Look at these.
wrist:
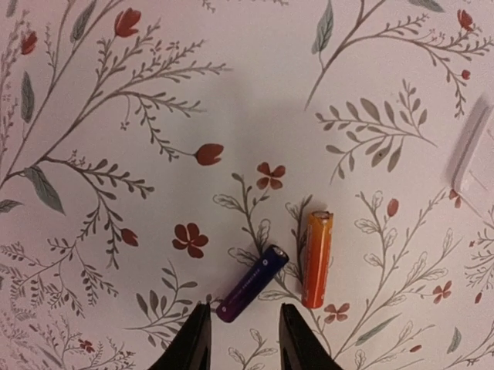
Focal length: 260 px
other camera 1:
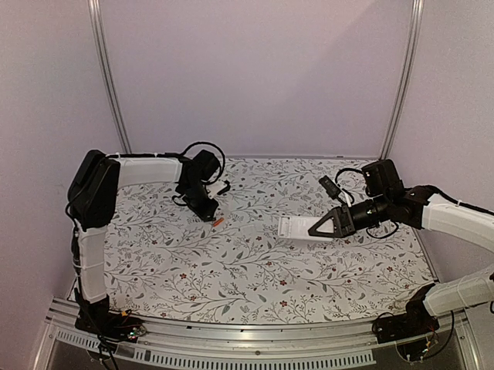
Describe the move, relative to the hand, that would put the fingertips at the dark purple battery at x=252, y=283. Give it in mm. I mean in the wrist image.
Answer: 3 to the right, 3 up and 15 forward
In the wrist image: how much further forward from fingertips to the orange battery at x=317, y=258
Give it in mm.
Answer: 15
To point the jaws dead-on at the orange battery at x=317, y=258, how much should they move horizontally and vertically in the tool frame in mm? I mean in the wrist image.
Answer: 28 to the right and 17 up
